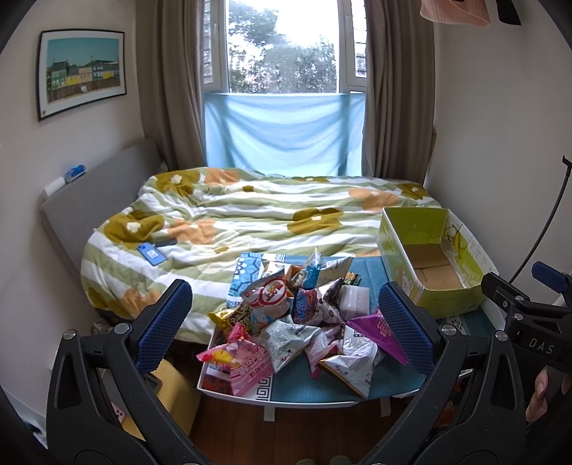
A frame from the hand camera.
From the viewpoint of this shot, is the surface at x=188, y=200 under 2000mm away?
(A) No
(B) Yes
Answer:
B
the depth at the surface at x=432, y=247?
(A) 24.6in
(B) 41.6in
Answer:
A
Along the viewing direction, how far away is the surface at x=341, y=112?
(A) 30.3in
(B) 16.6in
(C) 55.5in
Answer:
C
